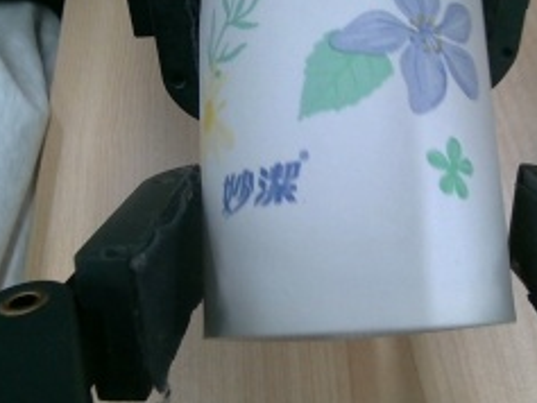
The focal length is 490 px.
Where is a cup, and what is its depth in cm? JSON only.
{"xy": [354, 202], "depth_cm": 6.8}
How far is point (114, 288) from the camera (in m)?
0.062
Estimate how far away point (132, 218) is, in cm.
7.3
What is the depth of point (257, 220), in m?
0.072
